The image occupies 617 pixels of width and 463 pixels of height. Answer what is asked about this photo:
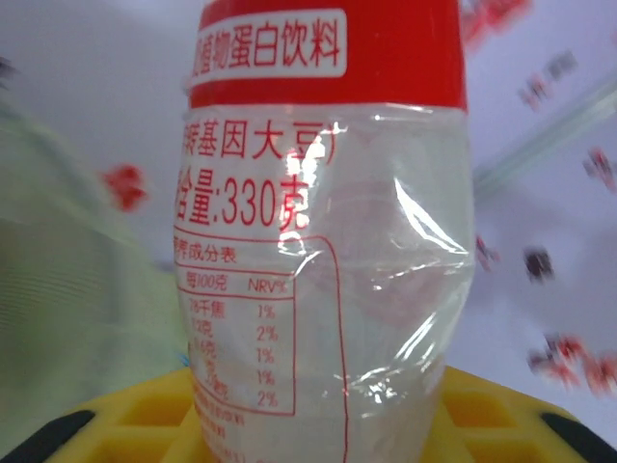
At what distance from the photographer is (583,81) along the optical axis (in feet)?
1.965

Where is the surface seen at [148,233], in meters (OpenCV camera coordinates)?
(-0.218, 0.004, 0.516)

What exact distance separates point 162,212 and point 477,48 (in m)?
0.443

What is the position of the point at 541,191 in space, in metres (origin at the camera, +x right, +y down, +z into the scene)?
(0.433, -0.074, 0.699)

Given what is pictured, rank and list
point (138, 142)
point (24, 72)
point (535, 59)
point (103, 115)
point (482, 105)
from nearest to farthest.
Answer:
point (24, 72)
point (103, 115)
point (138, 142)
point (535, 59)
point (482, 105)

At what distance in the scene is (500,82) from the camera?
52.6cm

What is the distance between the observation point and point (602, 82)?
617 mm

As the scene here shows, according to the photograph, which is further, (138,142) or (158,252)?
(158,252)

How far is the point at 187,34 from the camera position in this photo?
12.47 inches

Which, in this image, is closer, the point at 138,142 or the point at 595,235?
the point at 138,142

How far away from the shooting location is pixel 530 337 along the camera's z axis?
0.678 metres

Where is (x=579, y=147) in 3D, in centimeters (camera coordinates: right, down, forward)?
(48.4, -15.0, 66.9)

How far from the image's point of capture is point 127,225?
0.485 metres

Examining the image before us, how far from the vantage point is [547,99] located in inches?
23.75

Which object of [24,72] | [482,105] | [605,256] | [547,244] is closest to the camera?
[24,72]

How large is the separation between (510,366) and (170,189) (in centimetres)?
66.0

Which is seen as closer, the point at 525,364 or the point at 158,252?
the point at 158,252

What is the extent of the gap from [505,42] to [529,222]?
365mm

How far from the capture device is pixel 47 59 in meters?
0.291

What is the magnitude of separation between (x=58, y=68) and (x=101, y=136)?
0.076 metres

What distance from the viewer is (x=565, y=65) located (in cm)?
54.5

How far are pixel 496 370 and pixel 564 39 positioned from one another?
55.7 centimetres
